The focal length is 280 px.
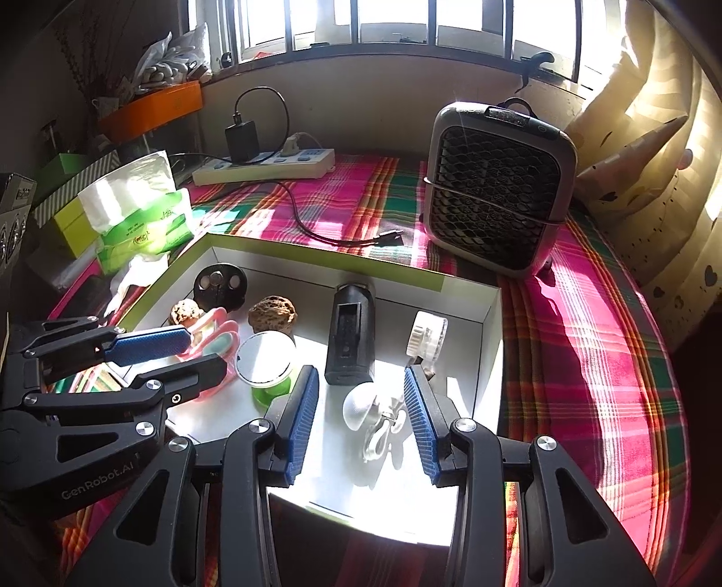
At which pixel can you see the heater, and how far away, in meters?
(498, 198), 0.174 meters

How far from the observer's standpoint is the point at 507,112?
14.1 cm

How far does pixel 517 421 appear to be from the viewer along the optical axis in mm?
134

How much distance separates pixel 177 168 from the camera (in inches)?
18.83

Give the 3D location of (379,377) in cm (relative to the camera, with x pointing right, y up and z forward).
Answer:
(1.2, -4.3, 15.8)

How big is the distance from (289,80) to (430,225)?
1.511ft

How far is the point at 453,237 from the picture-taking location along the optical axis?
21.4 centimetres

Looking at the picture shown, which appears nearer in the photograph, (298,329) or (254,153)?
(298,329)

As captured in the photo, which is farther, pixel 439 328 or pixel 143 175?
pixel 143 175

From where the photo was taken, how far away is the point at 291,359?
0.436 ft

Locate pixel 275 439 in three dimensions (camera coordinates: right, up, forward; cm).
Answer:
(-2.5, -4.1, 7.4)

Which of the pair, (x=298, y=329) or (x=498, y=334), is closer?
(x=498, y=334)

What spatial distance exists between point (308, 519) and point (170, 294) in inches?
7.56

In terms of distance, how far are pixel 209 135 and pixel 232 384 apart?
0.64 meters

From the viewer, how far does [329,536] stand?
0.10 m

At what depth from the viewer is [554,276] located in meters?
0.22

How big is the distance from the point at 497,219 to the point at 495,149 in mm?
53

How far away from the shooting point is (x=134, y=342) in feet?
0.38

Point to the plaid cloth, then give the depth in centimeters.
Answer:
[586, 342], 16.6 centimeters
